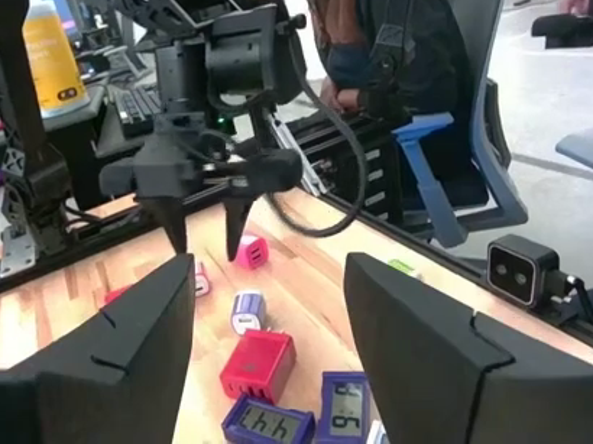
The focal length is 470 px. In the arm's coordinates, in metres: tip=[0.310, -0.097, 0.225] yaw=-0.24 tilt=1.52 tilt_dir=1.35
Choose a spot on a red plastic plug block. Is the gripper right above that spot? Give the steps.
Red plastic plug block: pixel (262, 359)
Where the gripper would land: below the image
Gap right in the image ≈ -0.040 m
Gap up in the image ≈ 0.205 m
Image right, in the arm's axes = (cos(yaw), sin(yaw)) = (cos(-0.24), sin(-0.24)) = (0.971, -0.238)
Image up, in the arm's axes = (-sin(yaw), cos(yaw)) = (0.238, 0.971)
Move = gap right · image right + gap up · image up = -0.040 · (0.971, -0.238) + 0.205 · (0.238, 0.971) = (0.010, 0.209) m
Goal = tip + move = (0.310, -0.097) + (0.010, 0.209) = (0.320, 0.112) m
Distance to move = √(0.010² + 0.209²) = 0.209 m
Lined up (within 0.02 m)? 0.209 ≥ 0.02, so no
